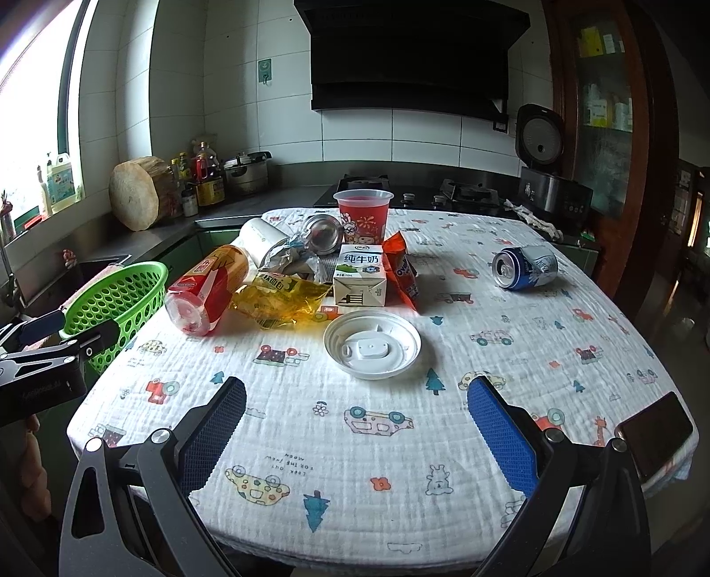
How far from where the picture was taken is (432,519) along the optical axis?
0.14 metres

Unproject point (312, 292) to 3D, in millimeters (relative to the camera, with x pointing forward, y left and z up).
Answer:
(308, 48, 11)

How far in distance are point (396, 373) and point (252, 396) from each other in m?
0.13

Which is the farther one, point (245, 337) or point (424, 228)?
point (424, 228)

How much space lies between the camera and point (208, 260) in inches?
13.13

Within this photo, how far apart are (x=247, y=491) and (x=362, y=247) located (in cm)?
34.2

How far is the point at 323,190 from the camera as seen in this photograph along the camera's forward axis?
44.10 inches

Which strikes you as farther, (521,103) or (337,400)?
(521,103)

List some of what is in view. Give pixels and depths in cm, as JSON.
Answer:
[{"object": "white plastic lid", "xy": [372, 343], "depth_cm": 27.8}]

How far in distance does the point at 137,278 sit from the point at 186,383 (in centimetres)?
42.3

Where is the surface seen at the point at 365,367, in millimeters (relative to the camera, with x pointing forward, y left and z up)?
(254, -11, -62)

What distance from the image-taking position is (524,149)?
866mm

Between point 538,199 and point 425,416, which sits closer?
point 425,416

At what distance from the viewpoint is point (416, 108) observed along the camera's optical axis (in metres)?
0.96

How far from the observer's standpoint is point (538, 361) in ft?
0.82

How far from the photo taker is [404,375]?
0.25m

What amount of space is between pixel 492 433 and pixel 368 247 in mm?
345

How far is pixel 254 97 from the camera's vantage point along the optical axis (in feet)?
3.30
